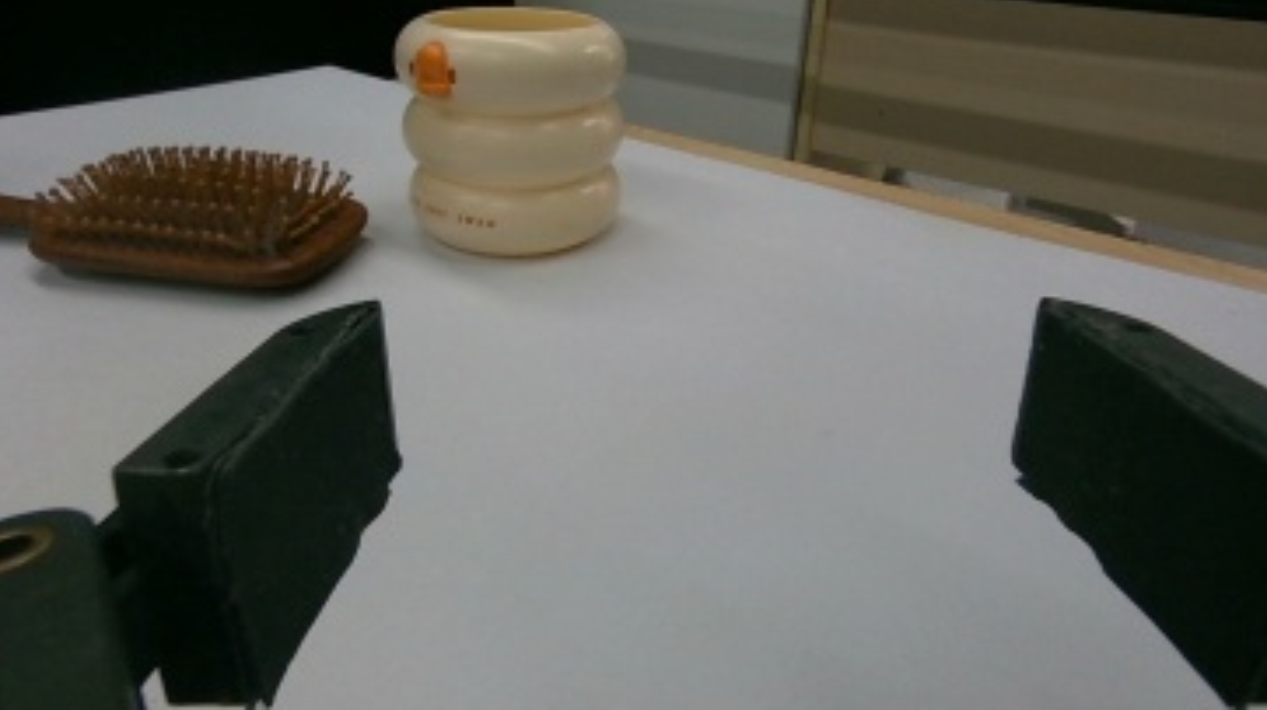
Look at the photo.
> Should a rope on the hairbrush be pulled leftwards to centre it in the frame?
no
> Suppose the image were accidentally flipped left-to-right. On which side of centre would the hairbrush then be, right or left?
right
